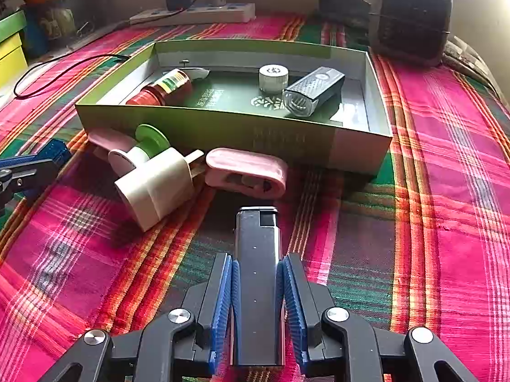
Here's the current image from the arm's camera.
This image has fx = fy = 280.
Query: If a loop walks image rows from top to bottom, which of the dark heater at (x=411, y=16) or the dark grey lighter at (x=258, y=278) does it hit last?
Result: the dark grey lighter
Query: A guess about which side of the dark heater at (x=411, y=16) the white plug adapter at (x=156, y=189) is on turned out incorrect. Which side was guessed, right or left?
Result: right
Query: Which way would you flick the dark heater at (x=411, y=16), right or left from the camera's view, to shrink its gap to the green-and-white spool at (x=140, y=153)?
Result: left
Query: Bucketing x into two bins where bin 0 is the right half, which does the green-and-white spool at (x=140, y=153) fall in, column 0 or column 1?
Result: column 1
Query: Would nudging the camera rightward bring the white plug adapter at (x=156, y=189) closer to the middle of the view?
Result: no
